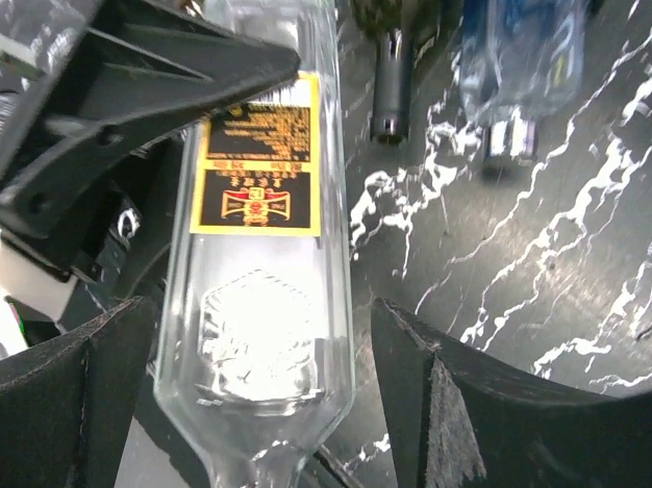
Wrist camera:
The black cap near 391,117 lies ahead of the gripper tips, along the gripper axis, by 201 mm.
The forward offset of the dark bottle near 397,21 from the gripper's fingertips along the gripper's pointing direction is 255 mm.
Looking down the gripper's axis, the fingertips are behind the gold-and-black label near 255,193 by 39 mm.
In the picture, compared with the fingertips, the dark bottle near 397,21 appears higher.
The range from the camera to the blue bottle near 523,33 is 282 mm.
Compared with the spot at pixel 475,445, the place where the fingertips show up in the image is higher.
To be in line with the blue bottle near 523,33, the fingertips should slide 162 mm to the right.
